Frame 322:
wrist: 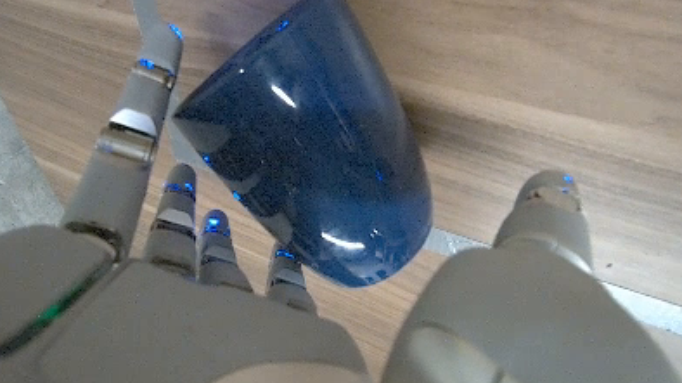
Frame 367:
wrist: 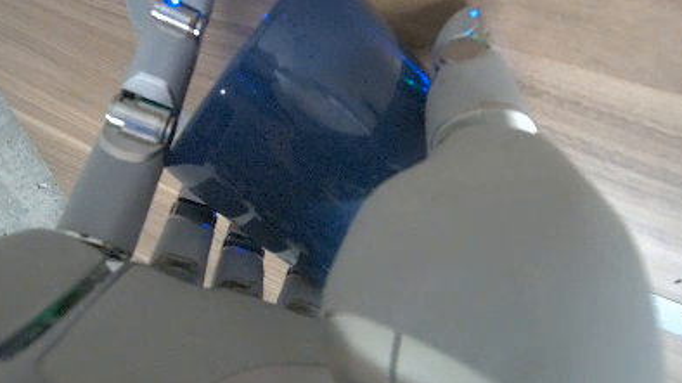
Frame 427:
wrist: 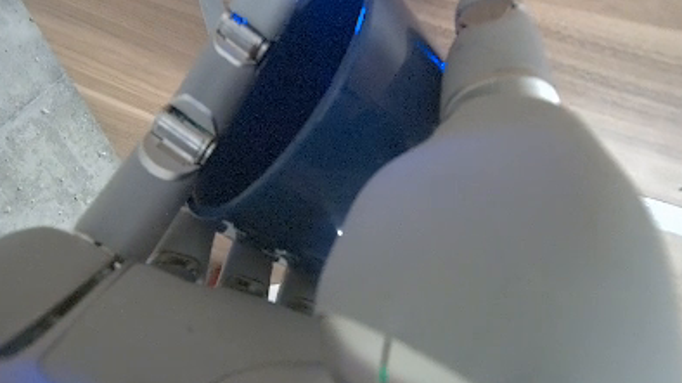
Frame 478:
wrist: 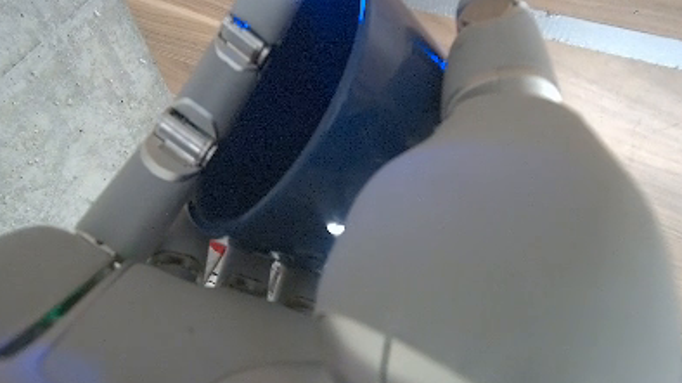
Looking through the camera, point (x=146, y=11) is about 45.5 cm away.
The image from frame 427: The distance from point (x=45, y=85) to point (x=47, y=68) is 1.6 cm.
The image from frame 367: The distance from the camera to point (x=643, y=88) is 11.8 cm.
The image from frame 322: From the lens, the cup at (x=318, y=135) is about 13.9 cm away.
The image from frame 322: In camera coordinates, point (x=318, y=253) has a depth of 16.2 cm.
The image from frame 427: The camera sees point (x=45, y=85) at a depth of 37.0 cm.
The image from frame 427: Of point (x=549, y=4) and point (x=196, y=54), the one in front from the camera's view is point (x=549, y=4).
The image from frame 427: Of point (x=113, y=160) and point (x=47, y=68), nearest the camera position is point (x=47, y=68).
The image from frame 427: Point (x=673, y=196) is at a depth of 20.7 cm.
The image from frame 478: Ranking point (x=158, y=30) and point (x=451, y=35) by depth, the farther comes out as point (x=158, y=30).
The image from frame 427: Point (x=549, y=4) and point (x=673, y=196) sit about 11.7 cm from each other.
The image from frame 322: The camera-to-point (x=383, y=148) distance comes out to 15.1 cm.
